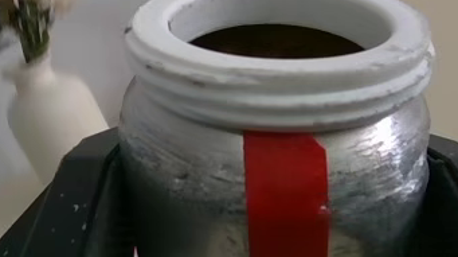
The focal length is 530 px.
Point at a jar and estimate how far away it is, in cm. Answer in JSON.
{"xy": [276, 120], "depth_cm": 6.4}
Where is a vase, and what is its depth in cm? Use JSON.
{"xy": [53, 113], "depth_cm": 48.1}
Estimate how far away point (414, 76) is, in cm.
6.7
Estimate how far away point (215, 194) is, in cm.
6.6
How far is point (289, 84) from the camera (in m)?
0.062
